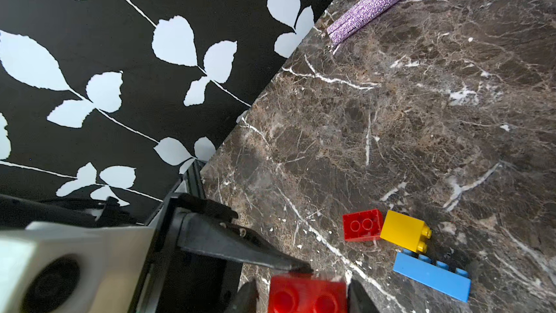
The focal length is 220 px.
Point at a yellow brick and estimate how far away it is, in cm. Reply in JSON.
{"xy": [405, 231], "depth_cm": 23.8}
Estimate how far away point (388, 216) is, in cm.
25.4
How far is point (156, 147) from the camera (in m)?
0.60
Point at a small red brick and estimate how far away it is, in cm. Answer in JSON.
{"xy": [362, 225], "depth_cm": 27.9}
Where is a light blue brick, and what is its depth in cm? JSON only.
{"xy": [432, 277], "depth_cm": 21.1}
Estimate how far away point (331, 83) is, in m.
0.44
